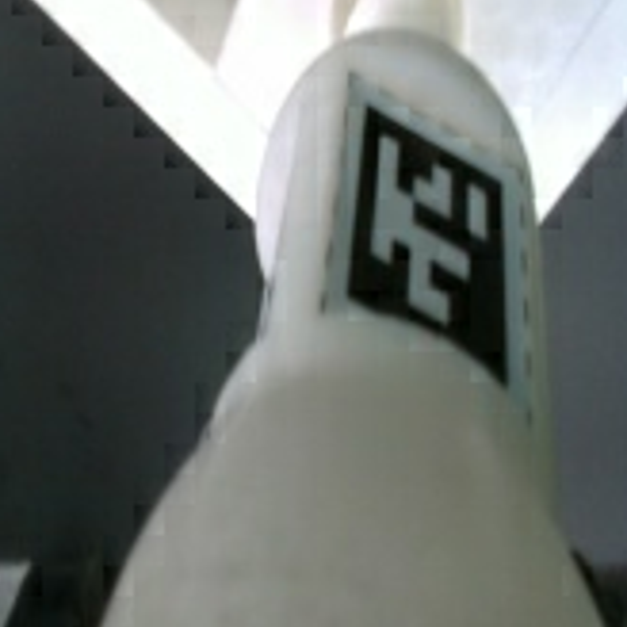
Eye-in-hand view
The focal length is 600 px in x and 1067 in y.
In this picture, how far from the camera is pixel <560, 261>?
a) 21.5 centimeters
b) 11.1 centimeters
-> a)
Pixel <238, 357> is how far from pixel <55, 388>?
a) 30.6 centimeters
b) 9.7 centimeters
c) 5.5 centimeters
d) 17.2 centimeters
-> b)
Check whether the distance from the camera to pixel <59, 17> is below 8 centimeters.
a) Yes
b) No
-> b)
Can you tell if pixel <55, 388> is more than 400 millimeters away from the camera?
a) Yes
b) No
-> b)
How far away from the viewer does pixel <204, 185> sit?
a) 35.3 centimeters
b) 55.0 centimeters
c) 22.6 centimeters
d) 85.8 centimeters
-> c)
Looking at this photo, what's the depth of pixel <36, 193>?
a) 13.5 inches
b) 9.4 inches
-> b)
